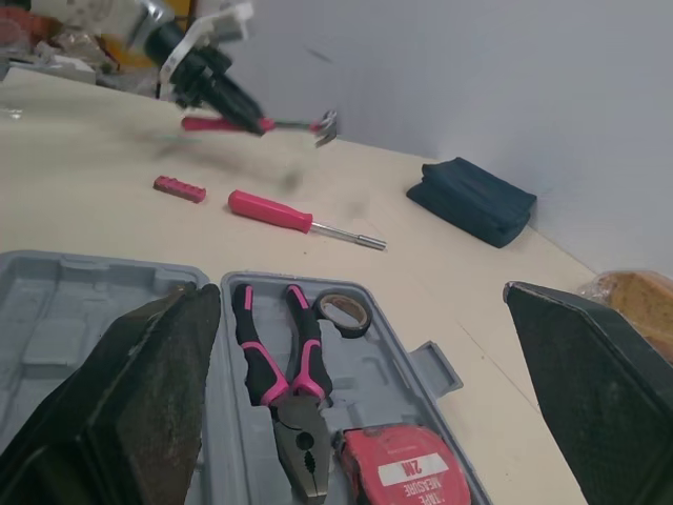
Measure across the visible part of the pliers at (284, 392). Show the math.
Real size ≈ 4.5 cm
Edges: (251, 400), (331, 382)
Apparent size = √((331 − 251)² + (400 − 382)²) = 82 px
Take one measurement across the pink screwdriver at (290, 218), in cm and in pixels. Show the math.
Real size ≈ 17.4 cm
Edges: (228, 199), (384, 249)
Apparent size = √((384 − 228)² + (249 − 199)²) = 164 px
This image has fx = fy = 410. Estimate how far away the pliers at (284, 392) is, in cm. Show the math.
Distance from the camera = focal length × real size ÷ apparent size = 410 × 4.5 ÷ 82 = 22.5 cm
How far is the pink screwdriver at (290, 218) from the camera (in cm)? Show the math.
Distance from the camera = focal length × real size ÷ apparent size = 410 × 17.4 ÷ 164 = 43.5 cm
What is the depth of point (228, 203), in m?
0.411
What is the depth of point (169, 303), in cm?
7.8
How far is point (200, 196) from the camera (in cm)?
40.7
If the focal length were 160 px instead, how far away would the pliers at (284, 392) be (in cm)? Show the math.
Distance from the camera = focal length × real size ÷ apparent size = 160 × 4.5 ÷ 82 = 8.8 cm
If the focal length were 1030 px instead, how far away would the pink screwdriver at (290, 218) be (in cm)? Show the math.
Distance from the camera = focal length × real size ÷ apparent size = 1030 × 17.4 ÷ 164 = 109.3 cm
